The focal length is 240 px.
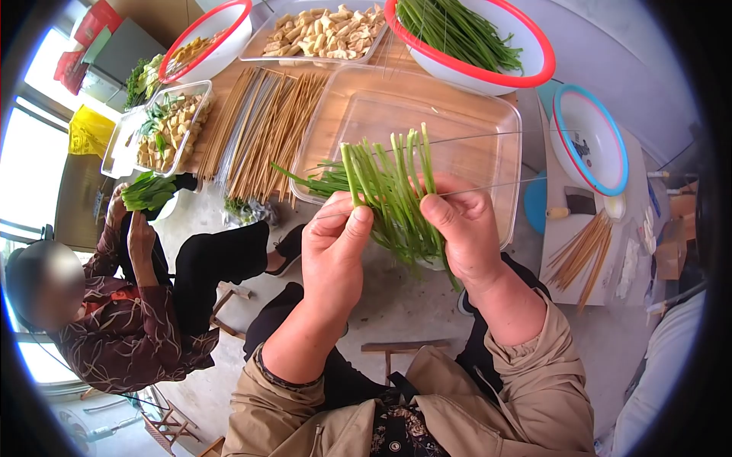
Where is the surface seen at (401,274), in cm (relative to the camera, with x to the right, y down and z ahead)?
(16.5, 19.8, 81.9)

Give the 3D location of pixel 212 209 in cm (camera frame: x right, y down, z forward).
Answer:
(-69.9, -4.6, 98.8)

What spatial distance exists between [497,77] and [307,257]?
15.10 inches

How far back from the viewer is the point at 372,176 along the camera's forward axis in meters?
0.186

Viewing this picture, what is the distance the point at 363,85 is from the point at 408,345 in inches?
33.03

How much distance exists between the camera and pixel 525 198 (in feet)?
2.382

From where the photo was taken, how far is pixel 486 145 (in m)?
0.372

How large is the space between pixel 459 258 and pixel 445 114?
1.038 ft

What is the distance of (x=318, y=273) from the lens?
213 millimetres

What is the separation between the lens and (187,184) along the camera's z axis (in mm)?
777

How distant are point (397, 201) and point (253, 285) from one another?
0.899m

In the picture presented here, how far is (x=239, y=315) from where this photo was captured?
877 mm

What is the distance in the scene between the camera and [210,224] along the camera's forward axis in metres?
0.985

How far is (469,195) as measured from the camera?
7.82 inches

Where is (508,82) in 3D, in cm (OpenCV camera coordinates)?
(25.0, -22.4, 27.6)

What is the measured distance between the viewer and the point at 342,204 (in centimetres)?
21.6
